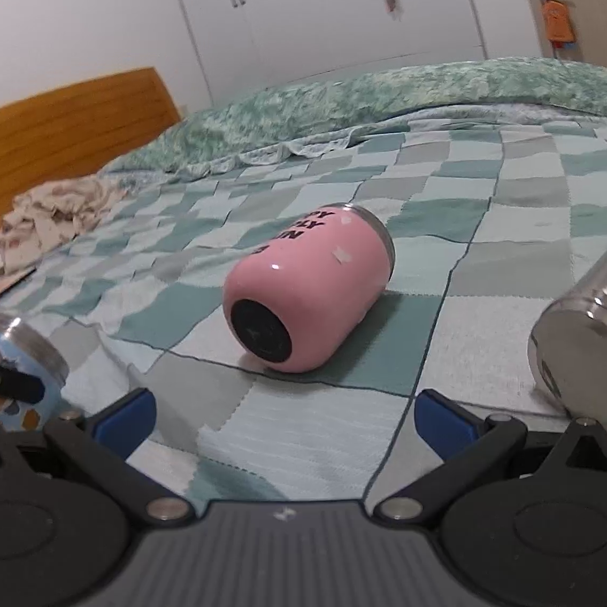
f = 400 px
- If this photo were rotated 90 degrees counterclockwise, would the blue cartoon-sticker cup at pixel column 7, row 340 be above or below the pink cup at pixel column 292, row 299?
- Below.
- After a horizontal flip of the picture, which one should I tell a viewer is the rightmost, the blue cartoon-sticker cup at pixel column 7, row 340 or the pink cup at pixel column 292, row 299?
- The blue cartoon-sticker cup.
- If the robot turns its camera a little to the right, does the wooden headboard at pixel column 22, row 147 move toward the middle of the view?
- No.
